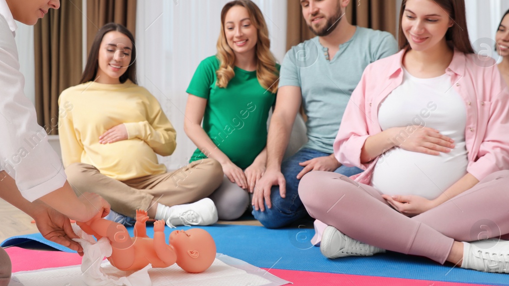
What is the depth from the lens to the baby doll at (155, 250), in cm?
130.9
